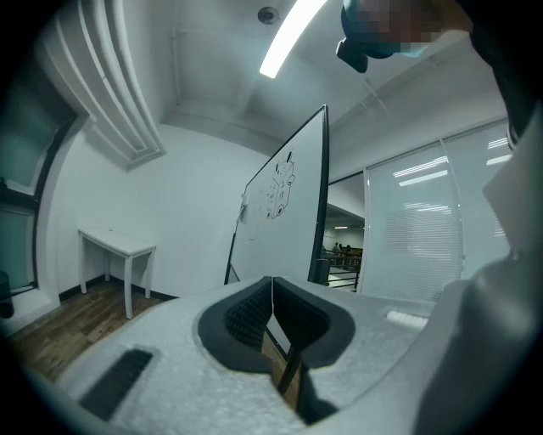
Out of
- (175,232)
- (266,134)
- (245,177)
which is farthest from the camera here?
(266,134)

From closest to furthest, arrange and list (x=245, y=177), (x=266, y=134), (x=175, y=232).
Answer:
(x=175, y=232), (x=245, y=177), (x=266, y=134)

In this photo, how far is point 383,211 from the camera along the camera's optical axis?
1.32m

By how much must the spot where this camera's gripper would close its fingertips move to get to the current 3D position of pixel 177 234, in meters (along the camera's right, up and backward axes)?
(-1.243, -0.191, -1.350)

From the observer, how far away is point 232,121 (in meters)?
1.98

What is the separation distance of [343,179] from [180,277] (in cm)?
297.7

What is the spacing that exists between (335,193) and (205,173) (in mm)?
2408

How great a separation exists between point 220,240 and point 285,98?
8.392ft

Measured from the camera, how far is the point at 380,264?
1.19 m

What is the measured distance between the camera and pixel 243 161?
6.253 ft

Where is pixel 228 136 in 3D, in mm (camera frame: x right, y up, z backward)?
(-733, 1358, -1928)

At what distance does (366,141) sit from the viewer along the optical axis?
5.531ft

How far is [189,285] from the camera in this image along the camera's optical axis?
1453 millimetres

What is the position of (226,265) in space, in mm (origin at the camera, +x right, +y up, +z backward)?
(-632, -696, -1660)

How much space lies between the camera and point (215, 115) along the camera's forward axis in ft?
6.10

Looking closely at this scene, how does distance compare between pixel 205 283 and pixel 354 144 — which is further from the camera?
pixel 354 144

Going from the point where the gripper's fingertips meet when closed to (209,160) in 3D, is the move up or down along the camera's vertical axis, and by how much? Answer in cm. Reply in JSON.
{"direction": "up", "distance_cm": 87.6}

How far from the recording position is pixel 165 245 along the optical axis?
137.6 centimetres

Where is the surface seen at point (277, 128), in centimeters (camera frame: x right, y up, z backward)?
(11.3, 177.2, -231.5)

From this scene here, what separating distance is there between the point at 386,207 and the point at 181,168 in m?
2.79

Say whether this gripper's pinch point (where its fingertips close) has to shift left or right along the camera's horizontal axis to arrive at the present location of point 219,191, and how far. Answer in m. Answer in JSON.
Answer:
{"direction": "left", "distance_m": 0.746}

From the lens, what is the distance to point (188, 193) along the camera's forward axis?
61.25 inches

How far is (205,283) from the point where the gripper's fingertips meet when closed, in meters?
1.92

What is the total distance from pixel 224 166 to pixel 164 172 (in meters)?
0.88

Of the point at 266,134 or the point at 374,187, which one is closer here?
the point at 374,187

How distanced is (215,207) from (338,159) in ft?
7.75
